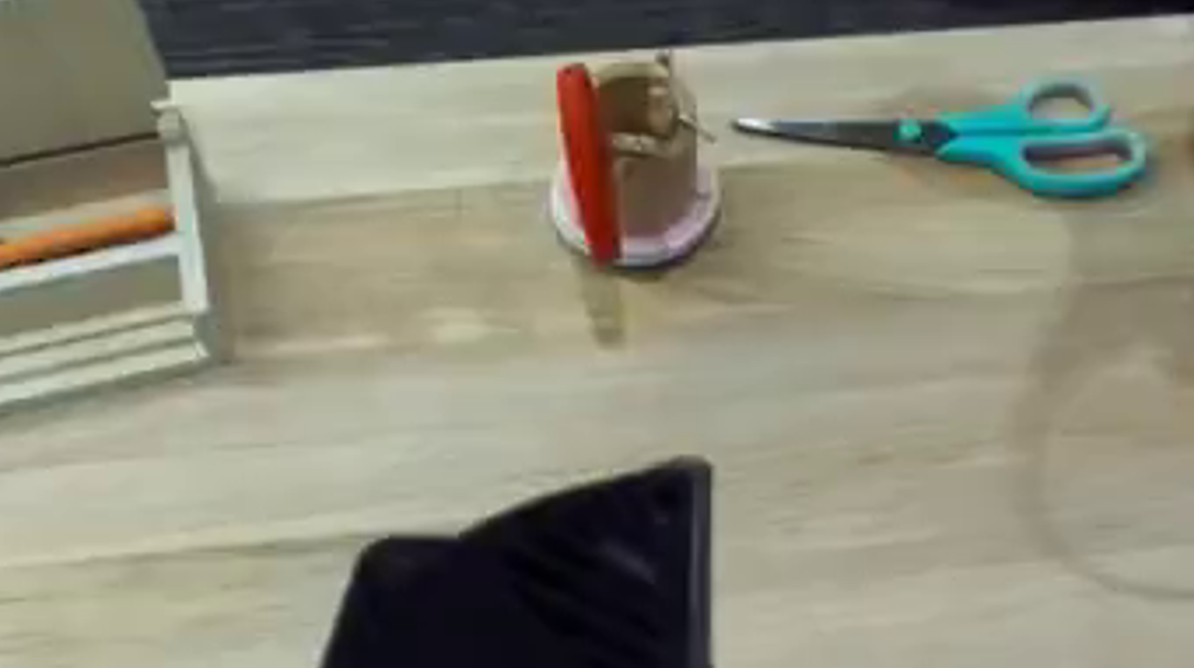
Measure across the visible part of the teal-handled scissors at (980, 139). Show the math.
Real size ≈ 17.4 cm
Edges: (803, 139), (1146, 139)
Size in pixels = 1146 - 803 = 343 px
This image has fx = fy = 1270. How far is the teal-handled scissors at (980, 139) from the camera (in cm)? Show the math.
Distance from the camera = focal length · real size / size in pixels = 1270 · 17.4 / 343 = 64.4 cm
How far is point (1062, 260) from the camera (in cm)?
61.7
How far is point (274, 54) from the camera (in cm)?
187.2
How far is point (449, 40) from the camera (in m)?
1.903
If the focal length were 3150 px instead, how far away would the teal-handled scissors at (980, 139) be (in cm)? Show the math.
Distance from the camera = focal length · real size / size in pixels = 3150 · 17.4 / 343 = 159.8 cm
